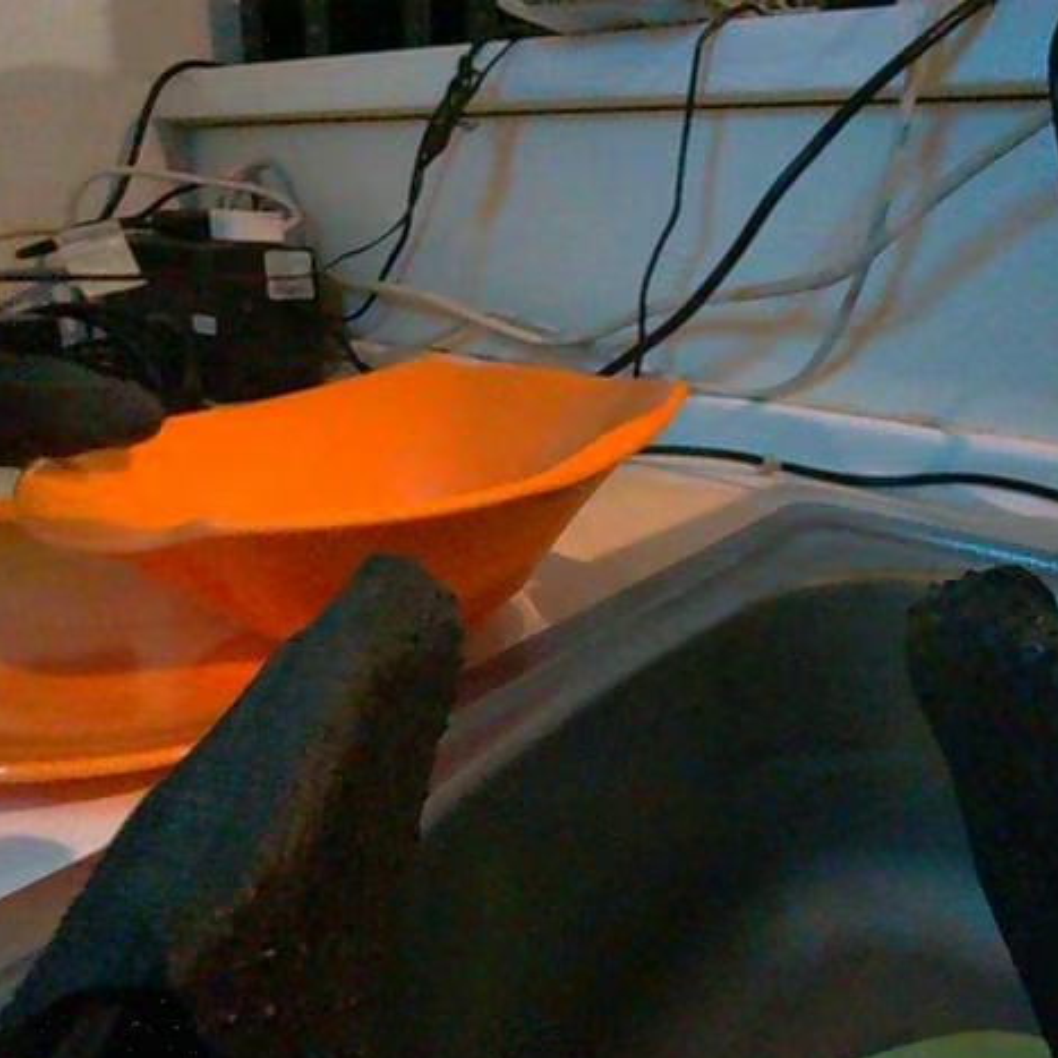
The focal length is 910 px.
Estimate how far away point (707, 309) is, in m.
0.548
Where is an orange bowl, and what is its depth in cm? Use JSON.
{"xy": [447, 463], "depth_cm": 35.8}
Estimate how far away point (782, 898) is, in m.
0.396
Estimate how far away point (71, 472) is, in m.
0.278
